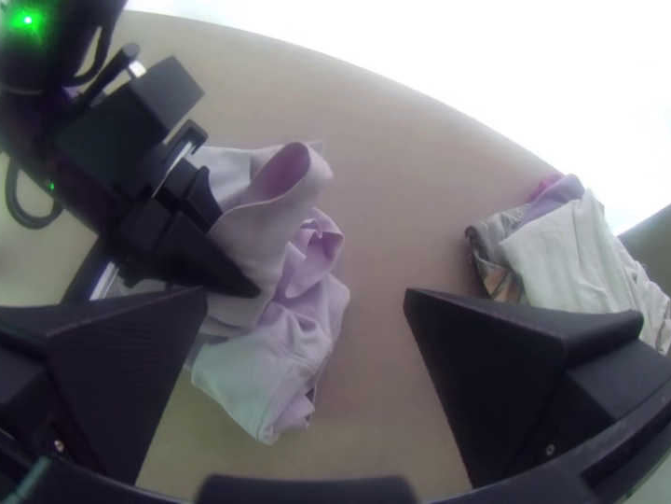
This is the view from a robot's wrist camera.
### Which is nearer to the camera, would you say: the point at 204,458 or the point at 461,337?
The point at 461,337 is closer.

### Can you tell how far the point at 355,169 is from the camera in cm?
Its depth is about 37.3cm.

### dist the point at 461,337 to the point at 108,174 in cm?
Roughly 14.4cm in a straight line.

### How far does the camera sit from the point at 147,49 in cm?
About 41.8cm.

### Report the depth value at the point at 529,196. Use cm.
Depth: 38.1cm.

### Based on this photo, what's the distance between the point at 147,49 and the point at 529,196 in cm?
That's roughly 67.6cm.

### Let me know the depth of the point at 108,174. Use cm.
10.9cm, roughly.

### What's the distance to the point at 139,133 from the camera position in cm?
Its depth is about 10.9cm.

